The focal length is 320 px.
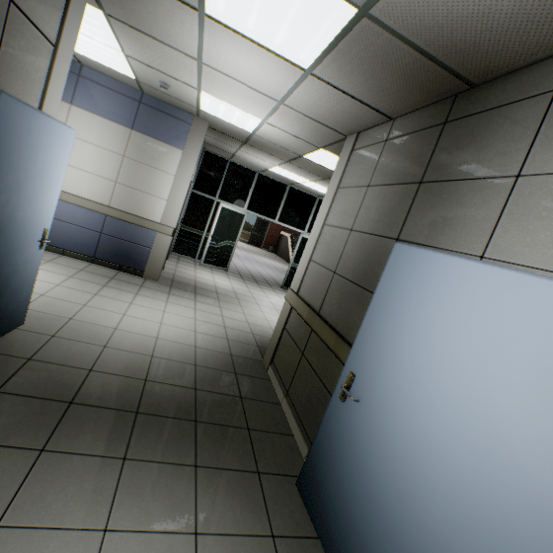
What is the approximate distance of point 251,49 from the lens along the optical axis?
2.84 metres

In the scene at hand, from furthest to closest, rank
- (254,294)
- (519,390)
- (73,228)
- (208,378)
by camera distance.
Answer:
1. (254,294)
2. (73,228)
3. (208,378)
4. (519,390)

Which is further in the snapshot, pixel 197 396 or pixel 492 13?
pixel 197 396

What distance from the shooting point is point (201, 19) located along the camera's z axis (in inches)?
105

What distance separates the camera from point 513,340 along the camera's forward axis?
1.39 m

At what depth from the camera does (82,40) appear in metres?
4.22

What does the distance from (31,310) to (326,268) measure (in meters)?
3.42

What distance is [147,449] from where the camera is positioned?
2.38 meters

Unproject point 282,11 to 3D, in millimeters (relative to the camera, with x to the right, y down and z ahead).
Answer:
(47, -1871, 2180)

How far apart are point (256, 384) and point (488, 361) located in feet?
9.35

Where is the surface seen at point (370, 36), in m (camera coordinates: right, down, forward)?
(0.64, -1.64, 2.10)

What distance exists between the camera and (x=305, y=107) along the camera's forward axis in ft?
12.0

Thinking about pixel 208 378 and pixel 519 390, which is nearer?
pixel 519 390

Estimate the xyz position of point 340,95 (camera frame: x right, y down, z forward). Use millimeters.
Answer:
(632, -1793, 3067)

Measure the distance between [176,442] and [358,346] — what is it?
5.33ft

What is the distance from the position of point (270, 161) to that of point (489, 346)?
22.7ft

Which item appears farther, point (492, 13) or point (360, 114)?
point (360, 114)

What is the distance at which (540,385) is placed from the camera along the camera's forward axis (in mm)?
1263

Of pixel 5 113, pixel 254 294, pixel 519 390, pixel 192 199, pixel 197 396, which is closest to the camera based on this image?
pixel 519 390

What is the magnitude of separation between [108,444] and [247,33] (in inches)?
134

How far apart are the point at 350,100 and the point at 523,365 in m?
2.79

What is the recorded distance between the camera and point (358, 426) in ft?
6.83

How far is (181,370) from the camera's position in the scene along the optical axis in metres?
3.57
